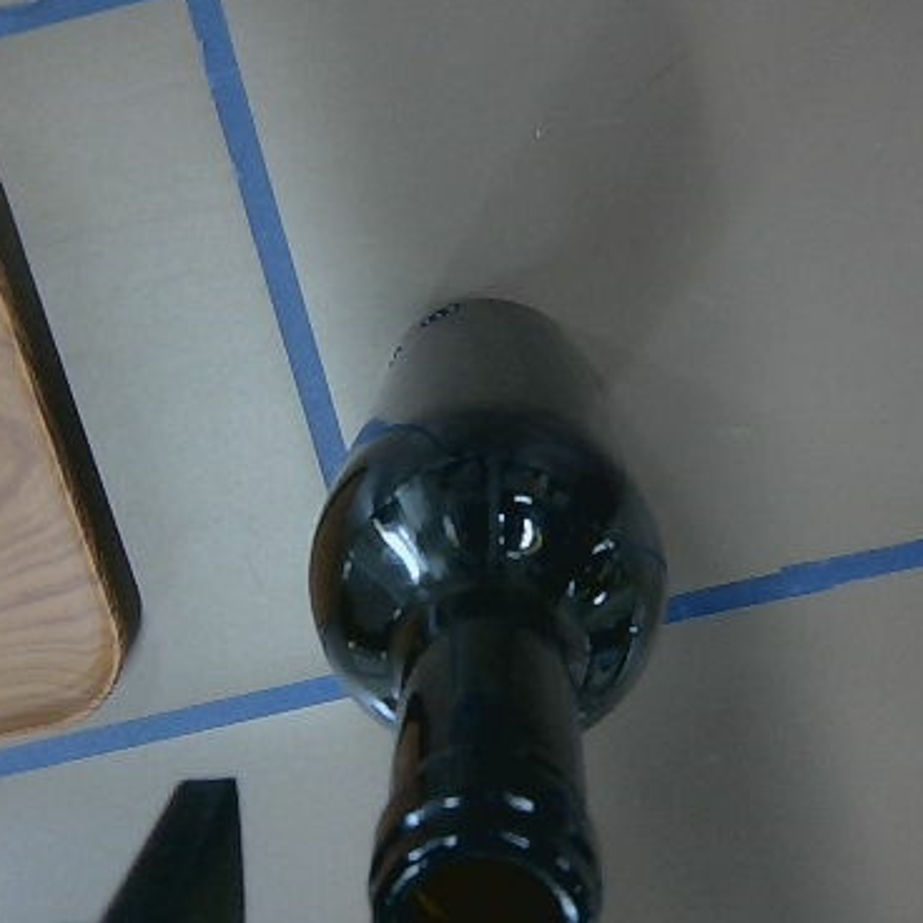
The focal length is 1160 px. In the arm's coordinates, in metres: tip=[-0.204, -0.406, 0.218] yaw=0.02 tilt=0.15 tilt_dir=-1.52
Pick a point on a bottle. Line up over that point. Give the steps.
Bottle: at (485, 558)
Where the gripper would land: (585, 803)
Gap right in the image ≈ -0.014 m
Gap up in the image ≈ 0.015 m
Image right, in the arm's axes = (cos(yaw), sin(yaw)) = (cos(0.02), sin(0.02)) = (1.000, 0.020)
Image up, in the arm's axes = (-sin(yaw), cos(yaw)) = (-0.020, 1.000)
Move = gap right × image right + gap up × image up = -0.014 × (1.000, 0.020) + 0.015 × (-0.020, 1.000) = (-0.014, 0.015) m
Target = tip + move = (-0.204, -0.406) + (-0.014, 0.015) = (-0.218, -0.391) m
Length of the move = √((-0.014)² + 0.015²) = 0.021 m
Lined up to begin with (within 0.02 m)? 0.021 ≥ 0.02, so no
